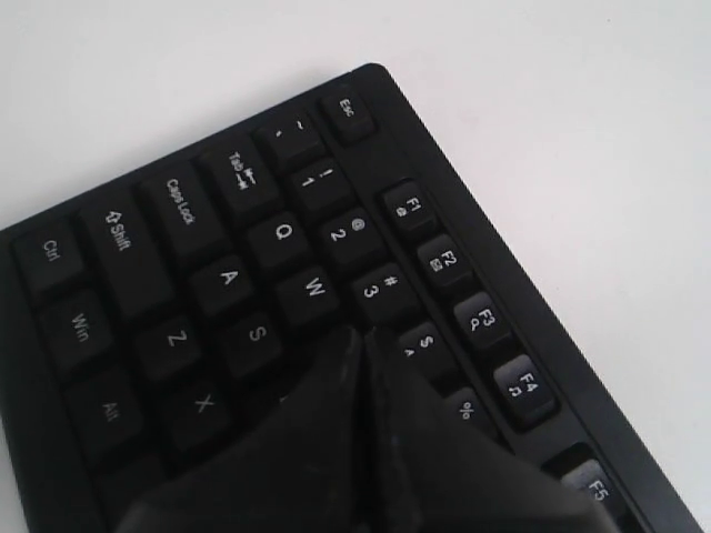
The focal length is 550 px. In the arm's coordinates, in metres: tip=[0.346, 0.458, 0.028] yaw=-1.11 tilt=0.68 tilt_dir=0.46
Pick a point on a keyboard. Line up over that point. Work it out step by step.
Keyboard: pixel (221, 228)
Spot straight below the gripper: (356, 406)
Error right in the picture ≈ -0.039 m
Error up in the picture ≈ 0.047 m
Picture right, in the arm's axes = (cos(yaw), sin(yaw)) = (cos(-1.11), sin(-1.11)) = (0.445, -0.896)
Picture up, in the arm's axes = (-sin(yaw), cos(yaw)) = (0.896, 0.445)
Move = error right × picture right + error up × picture up = -0.039 × (0.445, -0.896) + 0.047 × (0.896, 0.445) = (0.025, 0.056) m
Goal = tip + move = (0.346, 0.458) + (0.025, 0.056) = (0.371, 0.514) m
Distance to move = √(0.025² + 0.056²) = 0.061 m
Lined up to begin with (within 0.02 m)? 0.061 ≥ 0.02, so no
